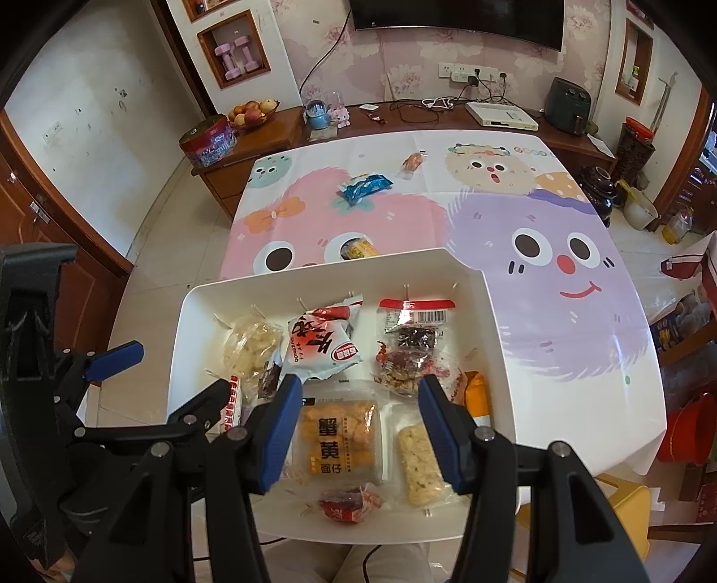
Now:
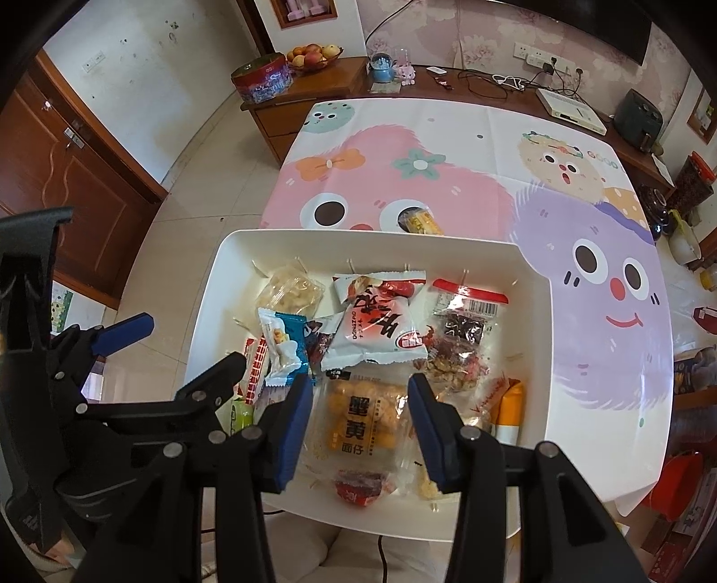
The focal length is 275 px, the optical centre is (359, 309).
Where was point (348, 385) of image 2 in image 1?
[315, 409]
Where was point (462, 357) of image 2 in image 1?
[417, 363]
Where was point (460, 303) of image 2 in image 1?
[409, 317]
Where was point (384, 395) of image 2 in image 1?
[350, 413]
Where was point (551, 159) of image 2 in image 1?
[479, 165]
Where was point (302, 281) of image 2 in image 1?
[261, 326]
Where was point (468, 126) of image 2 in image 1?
[395, 154]
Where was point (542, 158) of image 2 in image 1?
[470, 166]
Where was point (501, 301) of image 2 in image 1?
[448, 306]
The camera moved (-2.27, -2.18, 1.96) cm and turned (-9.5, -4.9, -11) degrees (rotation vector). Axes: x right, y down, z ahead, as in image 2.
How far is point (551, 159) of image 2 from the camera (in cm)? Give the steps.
In image 1: (479, 165)
Lens distortion: too large to triangulate
Depth ≈ 32.2 cm
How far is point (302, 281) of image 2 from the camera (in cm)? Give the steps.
In image 1: (261, 326)
Lens distortion: small
With the camera's turn undone = (261, 326) rotated by (9.5, 4.9, 11) degrees = (289, 264)
Disparity in y = 264 - 281 = -17 px
Pixels from centre = 264 - 309 = -45 px
Depth = (focal length × move down - pixels from centre × move ahead) / disparity = (275 × (-2.18) - (-45) × 1.96) / (-17) = (-599.5 - (-88.2)) / (-17) = -511.3 / (-17) = 30.1 cm
